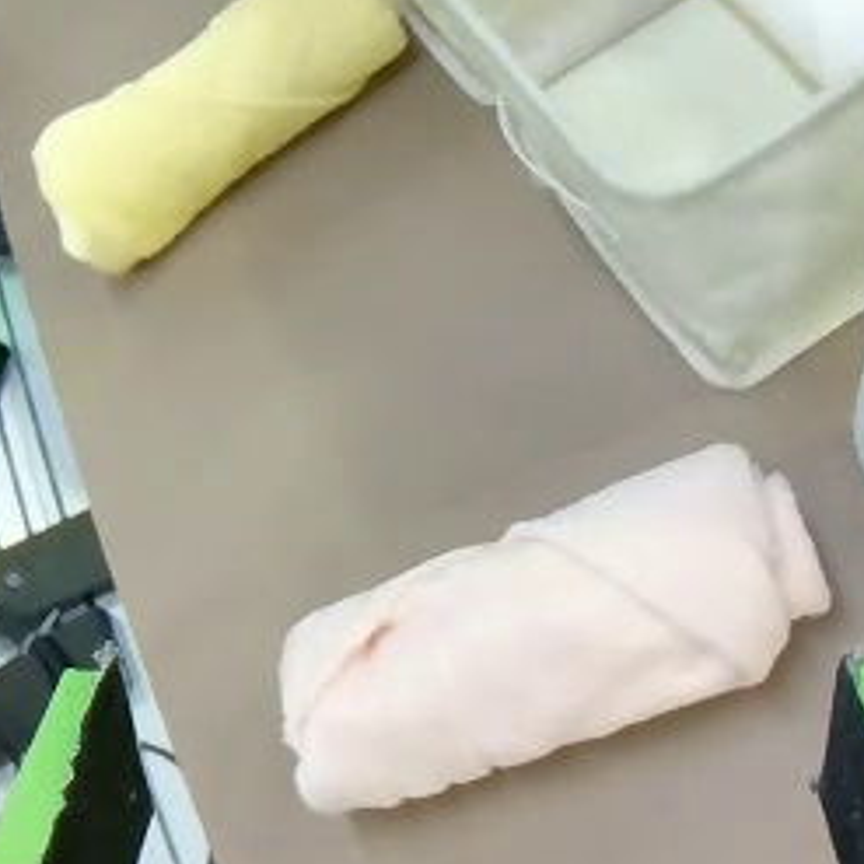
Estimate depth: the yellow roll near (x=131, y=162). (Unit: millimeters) 672
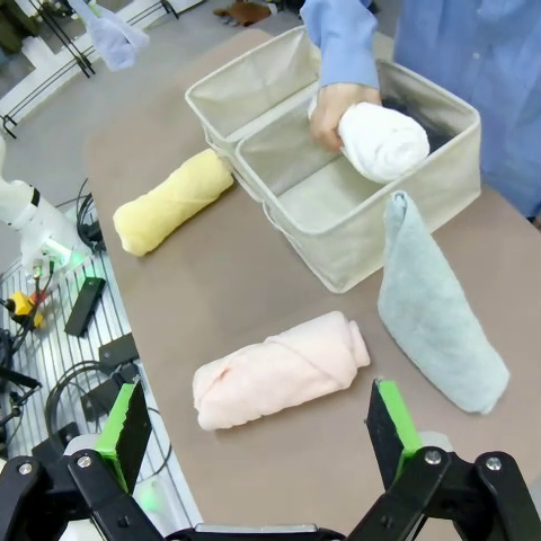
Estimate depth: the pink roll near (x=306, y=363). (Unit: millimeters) 444
